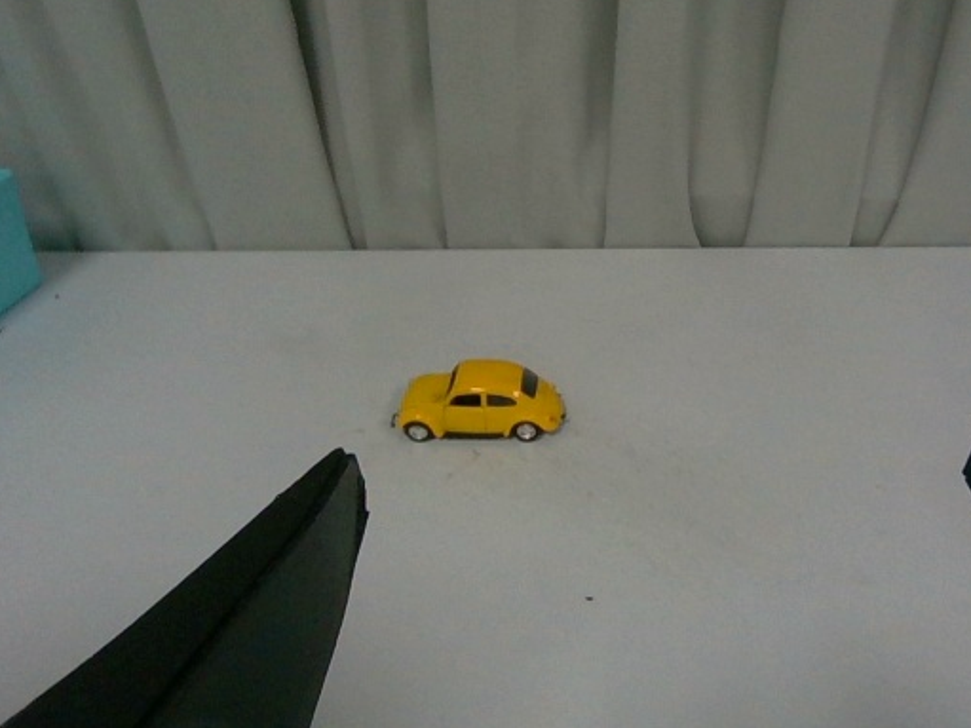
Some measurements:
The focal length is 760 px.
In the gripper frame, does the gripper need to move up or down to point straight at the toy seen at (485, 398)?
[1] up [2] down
[2] down
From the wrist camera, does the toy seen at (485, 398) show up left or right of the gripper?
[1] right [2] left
[2] left
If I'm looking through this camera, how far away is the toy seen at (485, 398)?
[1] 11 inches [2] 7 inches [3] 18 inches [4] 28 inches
[3] 18 inches
